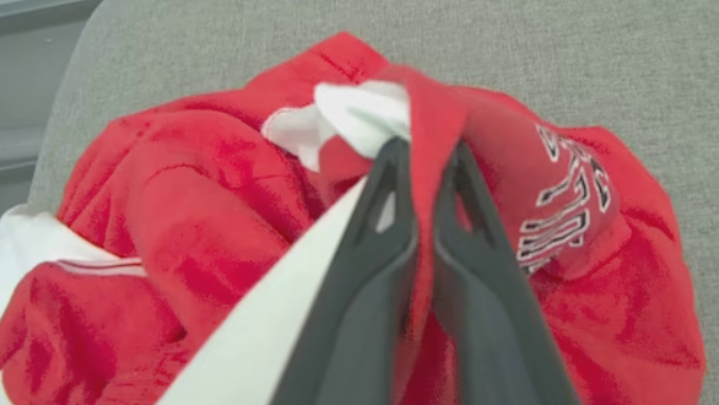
<question>camera to the garment at <209, 219> distance pls</question>
<answer>0.191 m</answer>
<question>Report the depth value at point <32, 339>.</question>
<answer>0.206 m</answer>
<question>How far does the camera sit from point <243, 157>?</question>
<answer>0.215 m</answer>
<question>What distance separates point <20, 279> from the camera?</question>
<answer>0.229 m</answer>
<question>ok so point <661, 378> and point <189, 120>, which one is further away from the camera in this shot</question>
<answer>point <189, 120></answer>
<question>Guess how far point <140, 307> is from the lens.</question>
<answer>0.210 m</answer>
